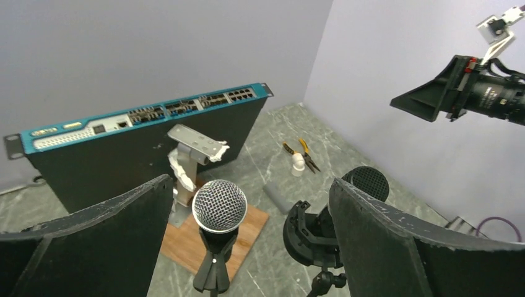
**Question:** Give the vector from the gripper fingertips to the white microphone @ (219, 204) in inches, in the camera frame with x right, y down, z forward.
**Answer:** (-1.3, 1.3, 4.0)

